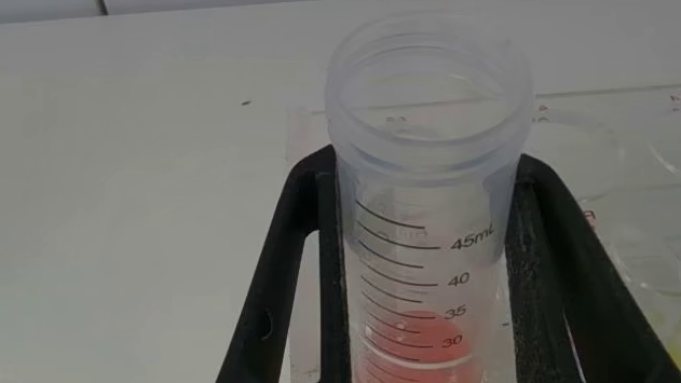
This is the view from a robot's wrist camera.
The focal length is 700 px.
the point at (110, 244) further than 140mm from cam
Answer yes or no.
yes

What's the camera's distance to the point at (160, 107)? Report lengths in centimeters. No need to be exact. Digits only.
30

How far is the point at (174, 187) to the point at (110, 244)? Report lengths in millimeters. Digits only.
33

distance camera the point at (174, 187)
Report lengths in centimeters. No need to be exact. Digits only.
27

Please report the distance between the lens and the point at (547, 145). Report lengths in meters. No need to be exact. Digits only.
0.27

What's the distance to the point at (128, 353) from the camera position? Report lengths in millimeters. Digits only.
219

